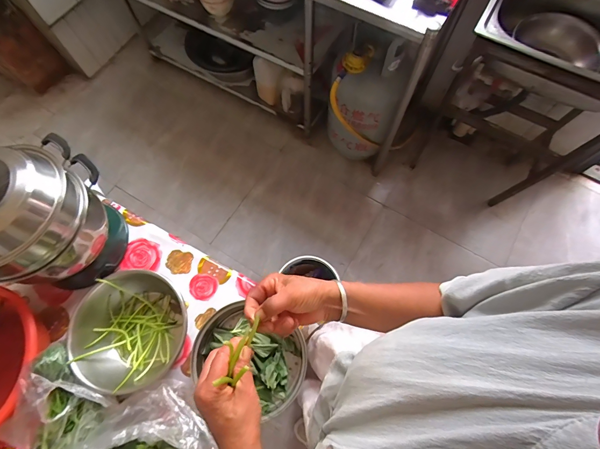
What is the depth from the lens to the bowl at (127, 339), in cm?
82.1
